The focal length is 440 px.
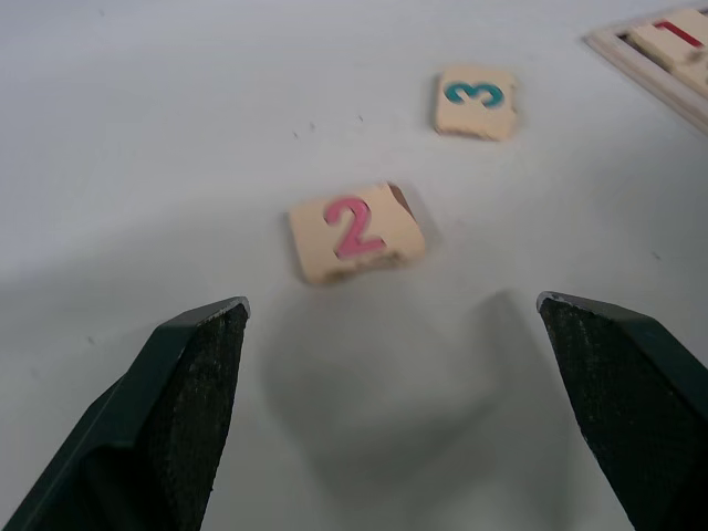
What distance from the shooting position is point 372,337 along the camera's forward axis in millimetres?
110

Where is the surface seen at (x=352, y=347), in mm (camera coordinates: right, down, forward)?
(-1, 21, 109)

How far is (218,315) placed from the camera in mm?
84

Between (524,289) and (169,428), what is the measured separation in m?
0.093

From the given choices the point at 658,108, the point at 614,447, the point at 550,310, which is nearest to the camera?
the point at 614,447

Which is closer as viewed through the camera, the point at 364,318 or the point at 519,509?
the point at 519,509

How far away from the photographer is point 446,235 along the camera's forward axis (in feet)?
0.420

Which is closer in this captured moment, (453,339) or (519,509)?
(519,509)

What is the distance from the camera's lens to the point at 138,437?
5.5 cm

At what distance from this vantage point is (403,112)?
15.7cm

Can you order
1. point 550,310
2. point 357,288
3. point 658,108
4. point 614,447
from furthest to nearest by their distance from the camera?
1. point 658,108
2. point 357,288
3. point 550,310
4. point 614,447

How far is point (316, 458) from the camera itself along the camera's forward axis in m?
0.095

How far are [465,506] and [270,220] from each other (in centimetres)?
8.9

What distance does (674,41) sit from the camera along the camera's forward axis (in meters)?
0.176

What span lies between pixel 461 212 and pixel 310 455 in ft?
0.263

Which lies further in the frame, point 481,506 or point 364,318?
point 364,318

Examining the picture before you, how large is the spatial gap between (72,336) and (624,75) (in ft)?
0.687

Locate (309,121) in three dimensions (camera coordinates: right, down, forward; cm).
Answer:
(-1.6, -5.1, 15.4)

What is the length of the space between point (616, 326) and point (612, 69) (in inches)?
5.69

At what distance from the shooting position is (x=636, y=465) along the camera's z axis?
0.227ft

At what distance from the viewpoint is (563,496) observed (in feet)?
0.296

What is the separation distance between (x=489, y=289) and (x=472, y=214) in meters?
0.026

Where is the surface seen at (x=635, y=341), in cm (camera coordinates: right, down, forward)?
(4.5, 1.2, 7.0)
